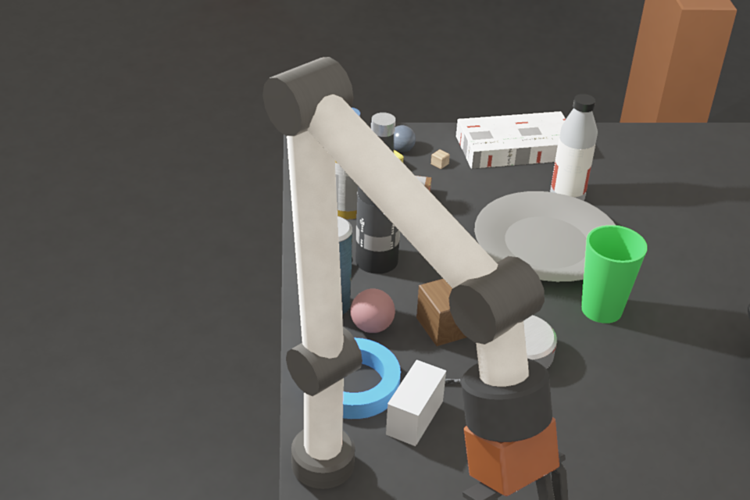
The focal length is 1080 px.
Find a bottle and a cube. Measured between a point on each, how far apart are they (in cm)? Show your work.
Bottle: at (576, 149), depth ~ 157.8 cm
Cube: at (440, 158), depth ~ 169.2 cm
Gap in the image plane ~ 19.1 cm
Depth gap = 169.2 - 157.8 = 11.4 cm
Total distance = sqrt(gap in the image plane**2 + depth gap**2) = sqrt(19.1**2 + 11.4**2) = 22.2 cm
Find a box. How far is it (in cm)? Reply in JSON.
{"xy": [510, 139], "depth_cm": 171.5}
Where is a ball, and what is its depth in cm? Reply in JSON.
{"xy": [404, 138], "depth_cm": 170.6}
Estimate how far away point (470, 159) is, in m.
1.705
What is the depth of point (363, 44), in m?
3.512
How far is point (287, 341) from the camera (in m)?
1.385
